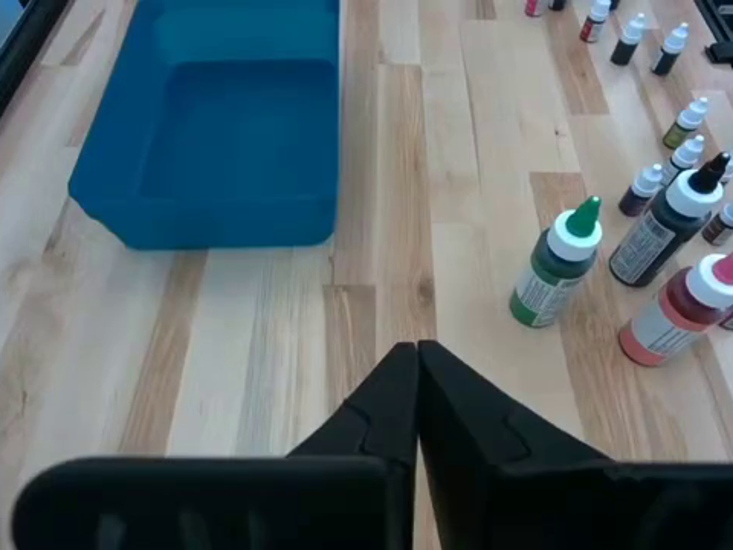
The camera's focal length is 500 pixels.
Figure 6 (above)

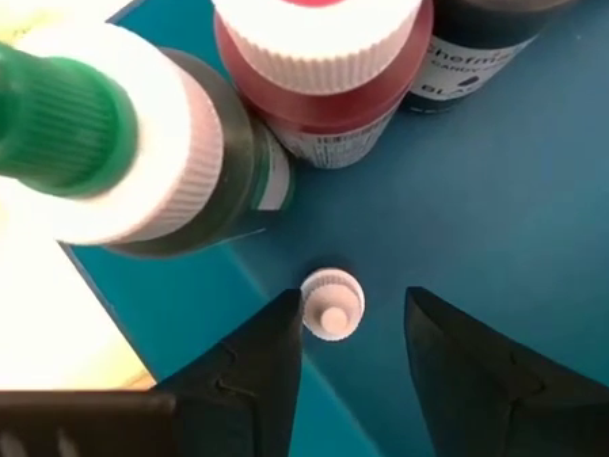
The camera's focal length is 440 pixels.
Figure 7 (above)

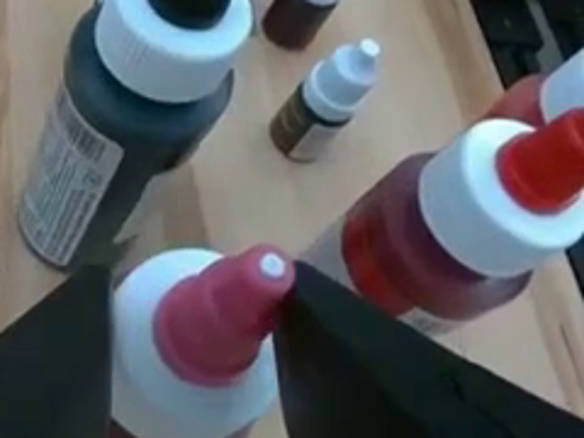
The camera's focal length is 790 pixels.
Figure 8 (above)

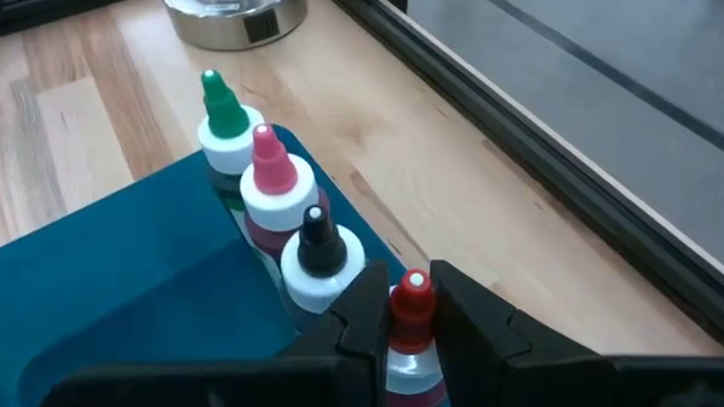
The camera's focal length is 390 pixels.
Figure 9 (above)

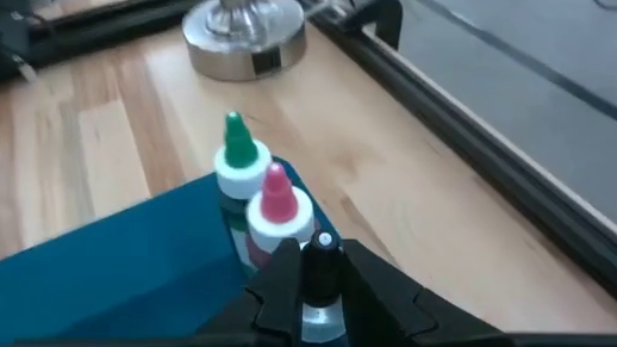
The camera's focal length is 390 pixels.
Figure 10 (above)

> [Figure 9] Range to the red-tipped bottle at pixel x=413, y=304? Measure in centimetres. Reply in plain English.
It's 9.0 cm away.
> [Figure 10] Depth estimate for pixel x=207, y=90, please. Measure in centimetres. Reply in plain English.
The depth is 37.6 cm.
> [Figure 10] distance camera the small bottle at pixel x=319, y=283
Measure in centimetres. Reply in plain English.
9.8 cm from the camera.
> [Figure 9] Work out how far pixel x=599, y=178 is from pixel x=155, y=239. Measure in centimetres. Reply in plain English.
Around 25.9 cm, point to point.
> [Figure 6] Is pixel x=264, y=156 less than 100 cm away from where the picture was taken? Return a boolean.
True
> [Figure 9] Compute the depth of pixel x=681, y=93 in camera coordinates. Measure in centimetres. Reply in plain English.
Somewhere near 156.4 cm.
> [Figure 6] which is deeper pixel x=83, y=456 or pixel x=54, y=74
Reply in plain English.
I think pixel x=54, y=74.
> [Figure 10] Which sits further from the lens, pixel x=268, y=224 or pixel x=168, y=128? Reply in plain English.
Pixel x=168, y=128 is further away.
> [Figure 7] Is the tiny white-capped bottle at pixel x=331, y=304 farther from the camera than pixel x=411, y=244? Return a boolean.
False
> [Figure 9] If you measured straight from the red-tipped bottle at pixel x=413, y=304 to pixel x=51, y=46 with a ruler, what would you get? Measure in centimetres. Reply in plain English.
roughly 43.1 cm
